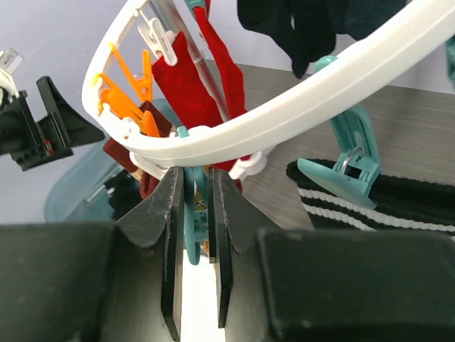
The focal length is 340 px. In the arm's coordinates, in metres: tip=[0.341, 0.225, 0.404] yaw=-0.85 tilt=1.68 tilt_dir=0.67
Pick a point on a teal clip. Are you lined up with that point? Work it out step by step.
Teal clip: pixel (190, 219)
Going straight down, the gripper lands at: (200, 177)
Error right in the image ≈ -0.004 m
Error up in the image ≈ -0.022 m
Image right, in the arm's axes = (cos(yaw), sin(yaw)) = (cos(-0.85), sin(-0.85)) = (0.660, -0.751)
Image up, in the arm's axes = (-sin(yaw), cos(yaw)) = (0.751, 0.660)
Move = error right · image right + error up · image up = -0.004 · (0.660, -0.751) + (-0.022) · (0.751, 0.660) = (-0.019, -0.012) m
Goal = tip + move = (0.341, 0.225) + (-0.019, -0.012) = (0.322, 0.213) m
Length of the move = √((-0.019)² + (-0.012)²) = 0.022 m
Lined up (within 0.02 m)? 0.022 ≥ 0.02, so no
